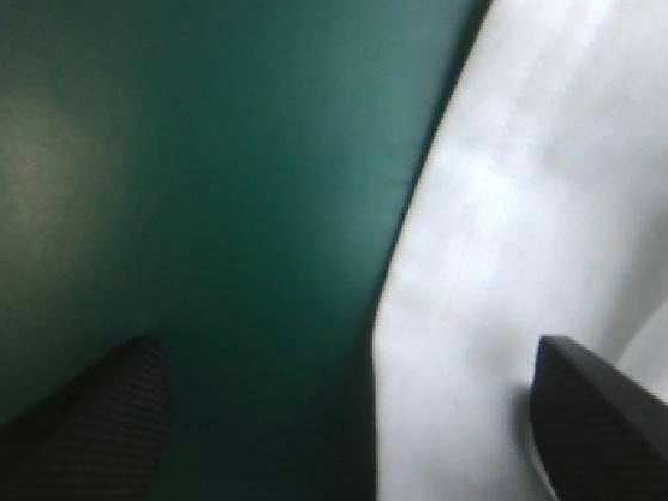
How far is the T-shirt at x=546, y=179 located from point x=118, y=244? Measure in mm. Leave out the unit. 88
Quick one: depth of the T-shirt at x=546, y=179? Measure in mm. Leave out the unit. 124
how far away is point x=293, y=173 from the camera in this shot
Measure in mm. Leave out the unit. 121
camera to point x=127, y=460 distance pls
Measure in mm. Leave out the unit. 104
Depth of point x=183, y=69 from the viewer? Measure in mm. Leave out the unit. 116
